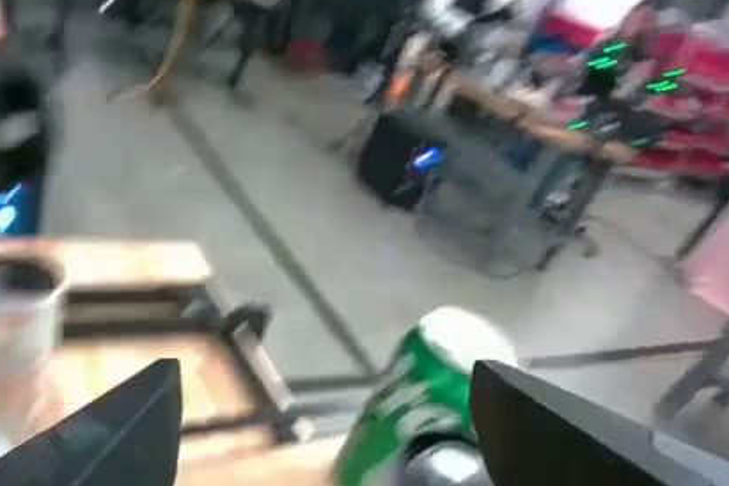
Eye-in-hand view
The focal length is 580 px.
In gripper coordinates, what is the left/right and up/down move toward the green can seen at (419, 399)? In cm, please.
Shift 5.5 cm right and 9.8 cm down.
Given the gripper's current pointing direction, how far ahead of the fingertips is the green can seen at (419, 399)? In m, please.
Around 0.156 m to go.
